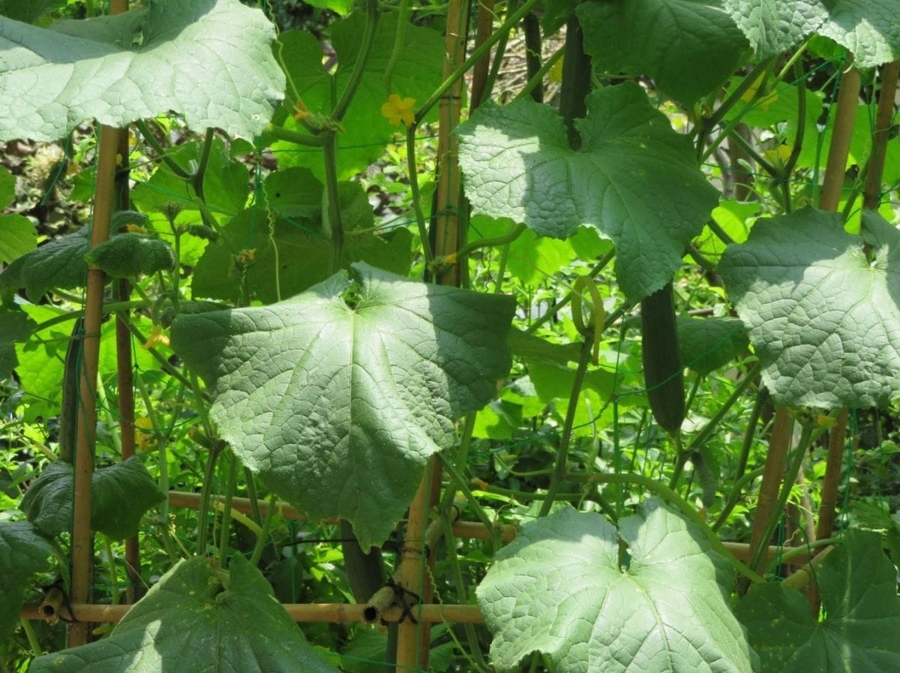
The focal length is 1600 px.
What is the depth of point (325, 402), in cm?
116.1
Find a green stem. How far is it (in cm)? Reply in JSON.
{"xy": [681, 509], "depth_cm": 135.8}
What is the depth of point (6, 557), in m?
1.303
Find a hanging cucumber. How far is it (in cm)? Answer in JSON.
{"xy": [662, 360], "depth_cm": 137.4}
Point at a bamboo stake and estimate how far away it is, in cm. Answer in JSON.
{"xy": [771, 479], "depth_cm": 147.2}
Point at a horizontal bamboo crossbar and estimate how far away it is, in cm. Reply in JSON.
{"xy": [457, 527], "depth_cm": 149.2}
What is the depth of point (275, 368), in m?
1.179
